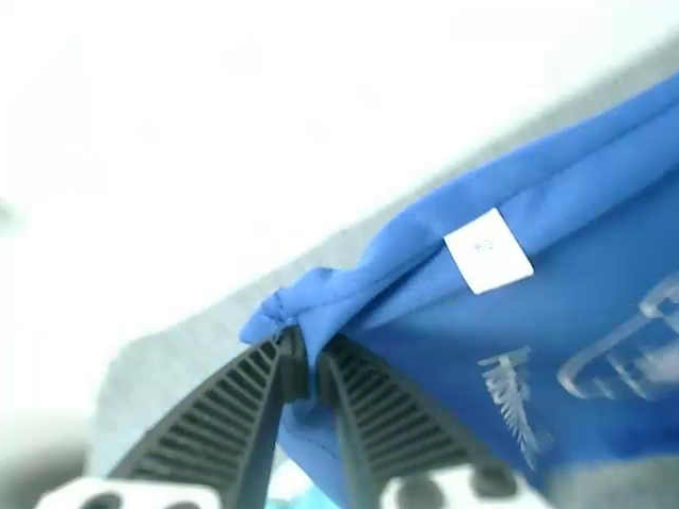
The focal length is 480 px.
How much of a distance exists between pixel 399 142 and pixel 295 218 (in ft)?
0.481

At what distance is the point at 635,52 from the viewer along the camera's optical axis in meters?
0.483

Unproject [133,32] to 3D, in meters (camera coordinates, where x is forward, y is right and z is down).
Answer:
(0.382, -0.163, -0.176)

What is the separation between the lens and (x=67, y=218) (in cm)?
50.0

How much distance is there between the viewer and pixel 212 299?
0.626 metres

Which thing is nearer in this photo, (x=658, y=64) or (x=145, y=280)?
(x=658, y=64)

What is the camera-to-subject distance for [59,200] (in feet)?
1.583

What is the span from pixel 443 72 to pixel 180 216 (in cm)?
31.1

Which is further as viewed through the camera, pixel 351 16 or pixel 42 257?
pixel 42 257

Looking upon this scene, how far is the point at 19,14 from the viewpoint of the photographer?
1.169ft

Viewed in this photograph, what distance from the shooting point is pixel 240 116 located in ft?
1.497

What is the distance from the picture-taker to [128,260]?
1.827ft

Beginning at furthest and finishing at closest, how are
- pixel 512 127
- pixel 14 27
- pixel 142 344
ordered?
1. pixel 142 344
2. pixel 512 127
3. pixel 14 27

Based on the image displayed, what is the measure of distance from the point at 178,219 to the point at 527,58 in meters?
0.395

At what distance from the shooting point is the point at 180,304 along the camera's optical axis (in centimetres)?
62.3

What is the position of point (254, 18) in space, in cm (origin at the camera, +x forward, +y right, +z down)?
(39.1, -6.9, -19.1)

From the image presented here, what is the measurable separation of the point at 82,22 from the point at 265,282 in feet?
1.086
